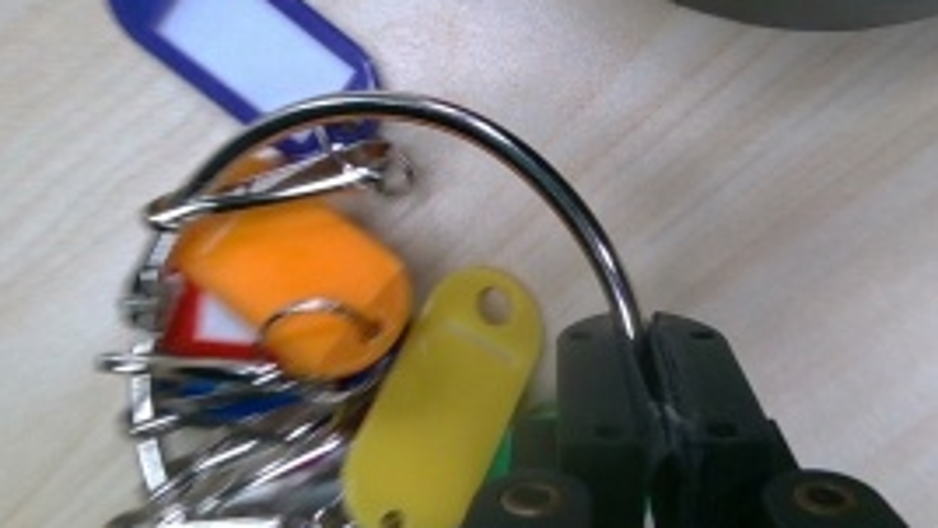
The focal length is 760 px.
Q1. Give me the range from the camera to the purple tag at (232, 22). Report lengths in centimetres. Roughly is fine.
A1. 12cm

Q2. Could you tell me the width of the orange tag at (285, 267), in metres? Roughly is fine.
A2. 0.02m

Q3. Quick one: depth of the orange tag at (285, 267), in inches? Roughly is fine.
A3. 4in

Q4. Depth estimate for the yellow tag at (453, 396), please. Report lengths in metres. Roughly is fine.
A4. 0.12m

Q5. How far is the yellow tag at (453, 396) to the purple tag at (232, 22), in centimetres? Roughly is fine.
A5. 7cm

